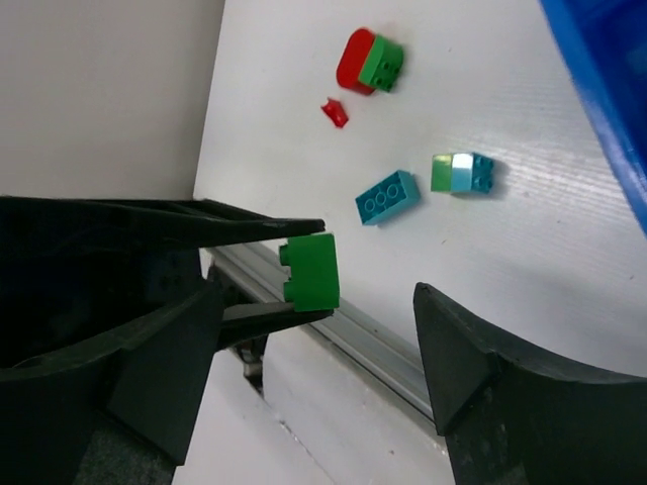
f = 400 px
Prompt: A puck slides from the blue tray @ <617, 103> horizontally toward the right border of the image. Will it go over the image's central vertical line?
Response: No.

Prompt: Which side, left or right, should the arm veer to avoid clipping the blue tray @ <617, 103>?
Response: Left.

